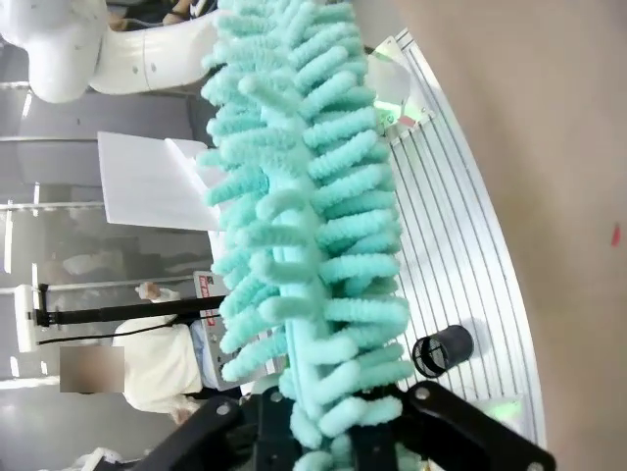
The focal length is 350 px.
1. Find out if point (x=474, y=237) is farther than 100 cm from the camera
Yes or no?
No.
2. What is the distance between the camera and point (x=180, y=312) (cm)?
About 44.5 cm.
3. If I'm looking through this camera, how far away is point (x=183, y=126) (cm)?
About 306.6 cm.
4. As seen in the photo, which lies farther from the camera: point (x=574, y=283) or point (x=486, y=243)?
Point (x=486, y=243).
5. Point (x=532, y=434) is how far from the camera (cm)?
About 50.7 cm.
